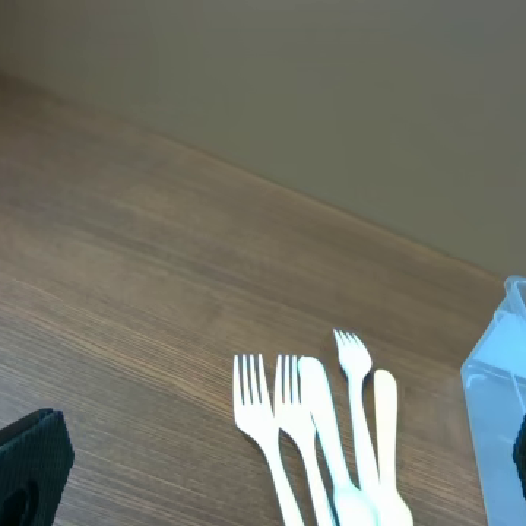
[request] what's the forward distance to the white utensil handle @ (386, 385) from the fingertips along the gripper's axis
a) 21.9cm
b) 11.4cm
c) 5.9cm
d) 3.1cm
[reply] a
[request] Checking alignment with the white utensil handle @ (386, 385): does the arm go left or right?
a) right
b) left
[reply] a
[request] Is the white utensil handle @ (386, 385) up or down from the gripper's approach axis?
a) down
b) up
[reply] a
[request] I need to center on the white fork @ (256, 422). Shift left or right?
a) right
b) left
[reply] b
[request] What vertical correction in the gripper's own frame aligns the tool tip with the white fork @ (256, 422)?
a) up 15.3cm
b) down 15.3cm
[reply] b
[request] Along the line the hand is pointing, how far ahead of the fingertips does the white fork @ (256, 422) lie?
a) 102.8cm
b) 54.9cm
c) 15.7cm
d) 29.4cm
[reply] c
